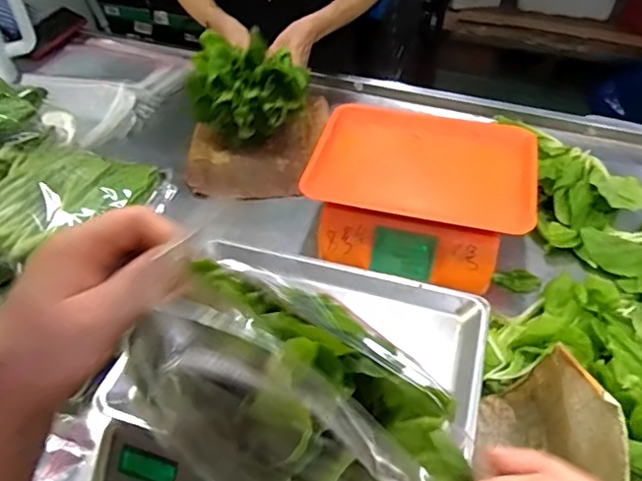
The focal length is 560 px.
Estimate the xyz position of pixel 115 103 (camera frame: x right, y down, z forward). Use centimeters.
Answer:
(-39.0, -26.0, 106.9)

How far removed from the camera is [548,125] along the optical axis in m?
1.035

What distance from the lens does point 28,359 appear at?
0.252 metres

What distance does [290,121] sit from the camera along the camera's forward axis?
104.4cm

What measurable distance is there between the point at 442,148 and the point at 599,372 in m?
0.369

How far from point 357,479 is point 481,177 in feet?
1.884

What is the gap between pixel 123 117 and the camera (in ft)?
3.490

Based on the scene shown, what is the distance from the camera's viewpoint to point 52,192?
0.655 m

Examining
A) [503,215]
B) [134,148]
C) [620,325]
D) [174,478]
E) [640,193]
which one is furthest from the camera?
[134,148]

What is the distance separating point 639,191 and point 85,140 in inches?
36.49

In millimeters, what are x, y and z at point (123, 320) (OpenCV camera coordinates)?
(-93, 38, 265)

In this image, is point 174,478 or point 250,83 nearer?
point 174,478

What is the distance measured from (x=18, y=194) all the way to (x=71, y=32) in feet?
2.729

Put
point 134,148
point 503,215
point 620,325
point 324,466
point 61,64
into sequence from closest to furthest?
point 324,466
point 620,325
point 503,215
point 134,148
point 61,64

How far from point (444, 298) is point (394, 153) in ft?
0.839

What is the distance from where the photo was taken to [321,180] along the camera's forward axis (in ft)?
2.415

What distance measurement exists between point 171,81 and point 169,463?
0.852m

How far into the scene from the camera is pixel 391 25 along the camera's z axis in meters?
1.585

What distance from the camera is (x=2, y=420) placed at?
25.8 centimetres

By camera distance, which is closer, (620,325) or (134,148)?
(620,325)

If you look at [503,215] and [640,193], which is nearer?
[503,215]

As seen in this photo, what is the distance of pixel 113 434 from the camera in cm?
52.8

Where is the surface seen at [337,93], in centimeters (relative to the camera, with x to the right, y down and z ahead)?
(3.3, -29.7, 114.0)
